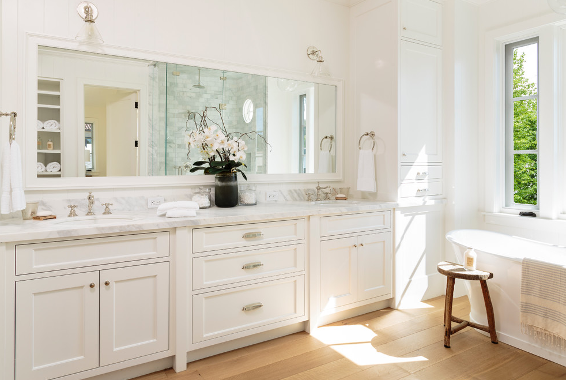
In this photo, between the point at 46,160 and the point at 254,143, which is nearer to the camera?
the point at 46,160

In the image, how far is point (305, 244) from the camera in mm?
2731

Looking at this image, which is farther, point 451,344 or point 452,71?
point 452,71

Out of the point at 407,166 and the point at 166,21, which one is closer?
the point at 166,21

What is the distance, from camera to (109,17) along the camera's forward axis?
2503mm

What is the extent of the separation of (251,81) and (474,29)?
224cm

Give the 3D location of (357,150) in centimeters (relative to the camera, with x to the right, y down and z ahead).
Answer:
(71, -37, 361)

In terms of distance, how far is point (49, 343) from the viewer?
190cm

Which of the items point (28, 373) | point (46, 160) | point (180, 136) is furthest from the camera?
point (180, 136)

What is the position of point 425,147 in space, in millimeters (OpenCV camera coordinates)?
(1290, -385, 3412)

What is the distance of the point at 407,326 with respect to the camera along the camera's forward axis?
2906mm

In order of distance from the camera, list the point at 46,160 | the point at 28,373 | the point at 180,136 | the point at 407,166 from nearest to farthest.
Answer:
1. the point at 28,373
2. the point at 46,160
3. the point at 180,136
4. the point at 407,166

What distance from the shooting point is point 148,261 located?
84.5 inches

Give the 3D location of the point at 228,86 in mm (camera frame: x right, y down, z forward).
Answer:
(-430, -814, 2977)

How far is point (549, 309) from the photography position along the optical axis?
2.19m

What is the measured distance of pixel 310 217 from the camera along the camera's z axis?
2.74m

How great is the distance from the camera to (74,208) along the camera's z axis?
2.37 m

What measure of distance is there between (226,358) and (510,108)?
10.7 feet

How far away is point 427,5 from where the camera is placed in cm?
338

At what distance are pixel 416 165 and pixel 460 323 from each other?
1.34 m

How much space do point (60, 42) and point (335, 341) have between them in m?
2.68

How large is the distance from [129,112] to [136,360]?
1576 millimetres

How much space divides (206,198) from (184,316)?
2.83ft
